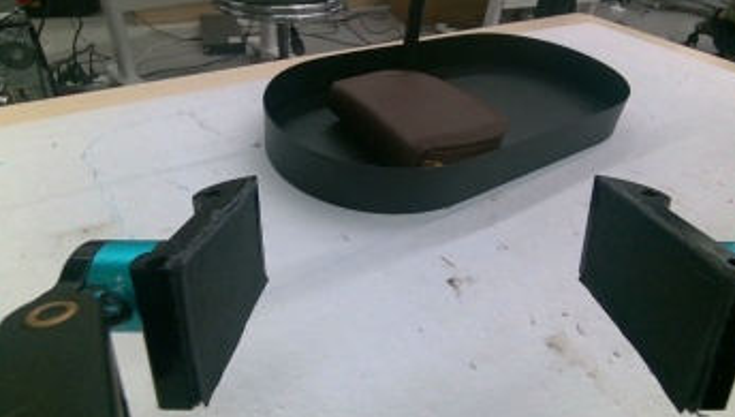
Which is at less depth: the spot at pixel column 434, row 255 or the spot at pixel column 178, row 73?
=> the spot at pixel column 434, row 255
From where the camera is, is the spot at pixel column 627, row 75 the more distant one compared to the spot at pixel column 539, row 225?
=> yes
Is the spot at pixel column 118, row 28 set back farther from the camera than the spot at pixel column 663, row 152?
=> yes
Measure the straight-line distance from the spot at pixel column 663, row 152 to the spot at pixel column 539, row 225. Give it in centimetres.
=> 15.3 centimeters
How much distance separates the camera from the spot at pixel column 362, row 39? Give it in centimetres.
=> 240.7 centimeters
